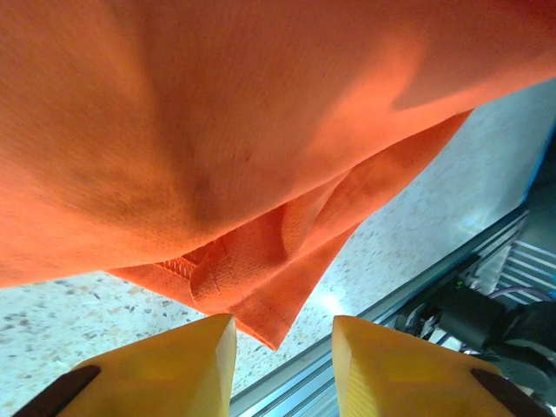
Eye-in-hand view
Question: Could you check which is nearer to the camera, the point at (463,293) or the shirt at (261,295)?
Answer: The shirt at (261,295) is nearer.

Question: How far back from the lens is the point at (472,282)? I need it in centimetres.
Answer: Depth: 47.6 centimetres.

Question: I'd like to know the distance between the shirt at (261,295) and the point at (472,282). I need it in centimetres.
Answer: About 41.9 centimetres apart.

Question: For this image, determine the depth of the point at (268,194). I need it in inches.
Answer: About 4.1 inches.

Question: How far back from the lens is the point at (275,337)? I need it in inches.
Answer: The point at (275,337) sits about 7.2 inches away.

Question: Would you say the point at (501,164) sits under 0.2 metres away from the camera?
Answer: No

